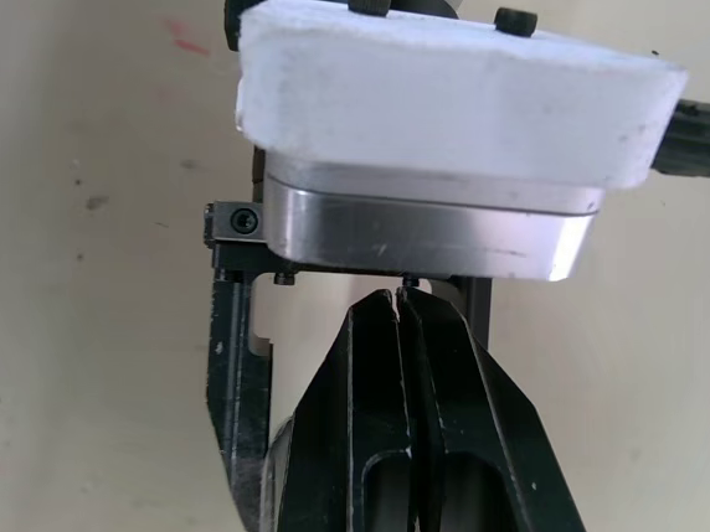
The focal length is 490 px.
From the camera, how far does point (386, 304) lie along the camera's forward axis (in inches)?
3.65

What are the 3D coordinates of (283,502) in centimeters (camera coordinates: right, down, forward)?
(-0.8, 2.7, 5.5)

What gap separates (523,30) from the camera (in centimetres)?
6.6

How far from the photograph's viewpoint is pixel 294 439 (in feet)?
0.20

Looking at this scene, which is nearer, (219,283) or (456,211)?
(456,211)

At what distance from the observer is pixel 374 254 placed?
2.61 inches

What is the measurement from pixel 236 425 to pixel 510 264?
0.250 ft

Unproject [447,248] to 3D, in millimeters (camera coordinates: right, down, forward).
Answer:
(13, -2, 67)

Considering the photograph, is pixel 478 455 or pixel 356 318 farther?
pixel 356 318

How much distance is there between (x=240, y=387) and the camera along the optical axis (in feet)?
0.37

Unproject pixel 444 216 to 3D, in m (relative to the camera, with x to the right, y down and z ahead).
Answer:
(0.012, -0.007, 0.065)

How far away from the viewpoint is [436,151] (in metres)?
0.06

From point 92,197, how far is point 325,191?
0.490 feet

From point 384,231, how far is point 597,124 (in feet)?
0.09

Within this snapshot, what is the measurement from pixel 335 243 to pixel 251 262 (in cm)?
5.1

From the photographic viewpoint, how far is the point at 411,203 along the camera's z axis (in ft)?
0.21

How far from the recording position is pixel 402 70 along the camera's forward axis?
0.06 m

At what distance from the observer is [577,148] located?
2.35 inches

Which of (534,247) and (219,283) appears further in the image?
(219,283)
